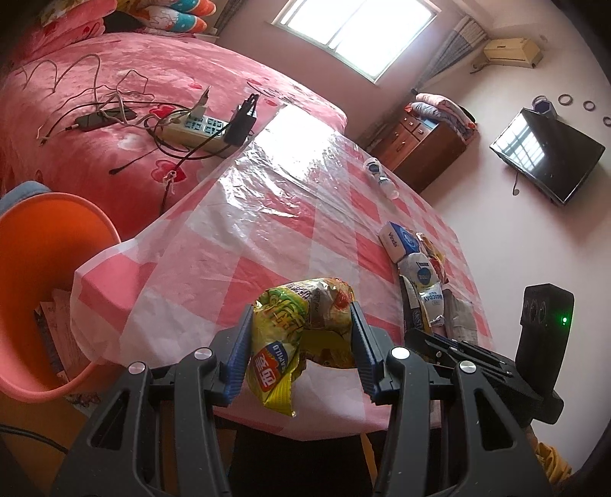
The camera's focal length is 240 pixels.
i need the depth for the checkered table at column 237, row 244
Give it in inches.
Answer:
The depth is 6.7 in.
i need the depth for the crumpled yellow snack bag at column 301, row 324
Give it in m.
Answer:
Estimated at 0.098 m.
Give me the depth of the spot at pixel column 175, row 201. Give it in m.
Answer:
0.261 m or so.
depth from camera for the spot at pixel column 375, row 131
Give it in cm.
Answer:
234.5 cm or so.
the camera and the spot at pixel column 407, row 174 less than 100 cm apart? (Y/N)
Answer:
N
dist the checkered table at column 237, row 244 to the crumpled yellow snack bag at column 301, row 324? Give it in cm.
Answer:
Roughly 9.3 cm.
